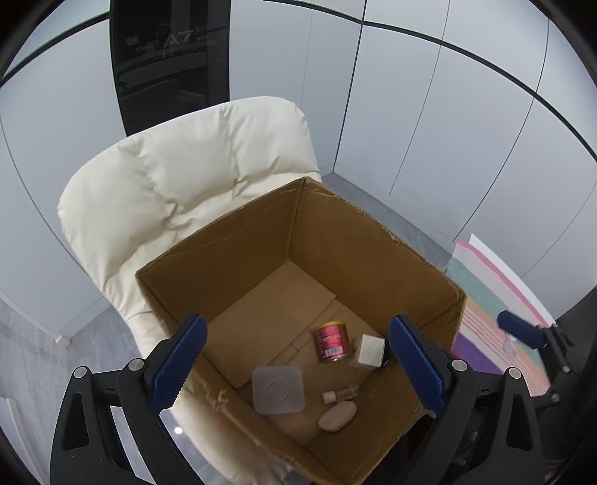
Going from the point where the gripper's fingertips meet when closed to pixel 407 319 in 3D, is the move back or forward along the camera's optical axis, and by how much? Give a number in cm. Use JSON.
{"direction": "back", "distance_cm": 3.1}

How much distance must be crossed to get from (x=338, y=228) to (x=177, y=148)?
29.8 cm

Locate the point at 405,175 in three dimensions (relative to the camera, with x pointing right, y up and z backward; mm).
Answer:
(594, 425, -1109)

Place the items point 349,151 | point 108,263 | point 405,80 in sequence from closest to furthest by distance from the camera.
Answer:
point 108,263 < point 405,80 < point 349,151

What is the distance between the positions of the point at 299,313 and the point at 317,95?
100.0 cm

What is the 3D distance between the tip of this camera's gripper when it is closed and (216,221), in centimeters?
17.3

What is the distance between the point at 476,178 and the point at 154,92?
1317 millimetres

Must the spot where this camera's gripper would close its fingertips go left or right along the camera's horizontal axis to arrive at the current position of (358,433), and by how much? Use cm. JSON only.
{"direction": "right", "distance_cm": 7.6}

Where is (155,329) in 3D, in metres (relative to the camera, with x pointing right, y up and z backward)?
(-0.213, -0.115, -0.283)

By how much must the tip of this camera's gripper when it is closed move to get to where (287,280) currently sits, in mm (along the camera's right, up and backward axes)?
(-20, -23, -335)

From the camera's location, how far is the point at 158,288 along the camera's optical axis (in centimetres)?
23.6

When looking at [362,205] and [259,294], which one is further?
[362,205]

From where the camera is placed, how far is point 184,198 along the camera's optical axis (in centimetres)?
36.0

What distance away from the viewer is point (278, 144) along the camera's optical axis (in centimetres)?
41.2

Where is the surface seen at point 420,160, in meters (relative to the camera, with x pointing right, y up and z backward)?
(0.636, 0.474, -0.991)

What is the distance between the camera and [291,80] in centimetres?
75.5

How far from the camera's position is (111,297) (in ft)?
0.871

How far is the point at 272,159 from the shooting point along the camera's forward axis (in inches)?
16.66

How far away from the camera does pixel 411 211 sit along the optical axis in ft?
3.946

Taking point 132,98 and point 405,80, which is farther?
point 405,80

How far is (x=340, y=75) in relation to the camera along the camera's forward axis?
2.962 ft

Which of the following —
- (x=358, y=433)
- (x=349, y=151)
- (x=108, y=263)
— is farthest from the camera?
(x=349, y=151)

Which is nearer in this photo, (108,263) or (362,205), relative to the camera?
(108,263)

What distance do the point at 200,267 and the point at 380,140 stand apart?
1.190 metres

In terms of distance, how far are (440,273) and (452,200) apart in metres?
0.983

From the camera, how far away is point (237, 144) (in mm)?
391

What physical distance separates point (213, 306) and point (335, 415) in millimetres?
269
